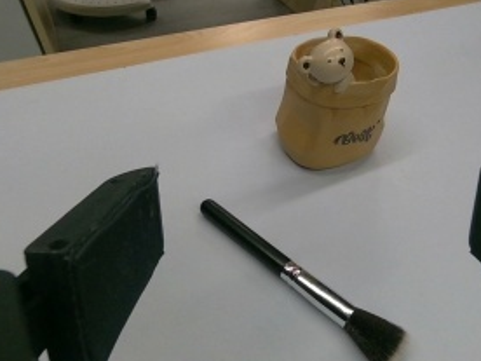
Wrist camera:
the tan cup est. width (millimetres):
75
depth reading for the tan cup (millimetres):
253
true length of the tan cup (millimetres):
107
